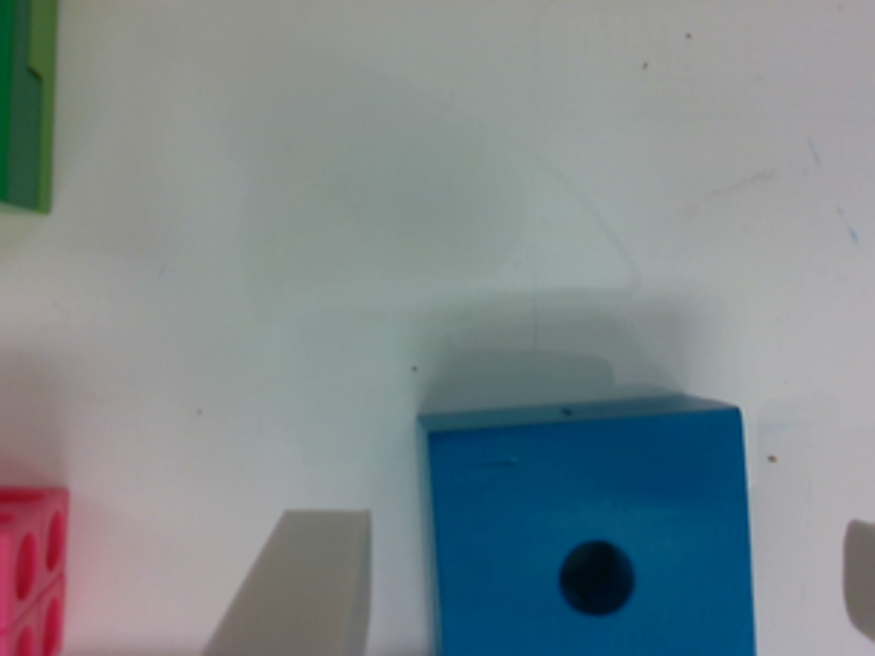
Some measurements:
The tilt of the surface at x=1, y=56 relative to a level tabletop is 4 deg.
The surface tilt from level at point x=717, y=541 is 2 deg.
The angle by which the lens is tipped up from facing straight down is 7 deg.
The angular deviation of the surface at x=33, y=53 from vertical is 0 deg.
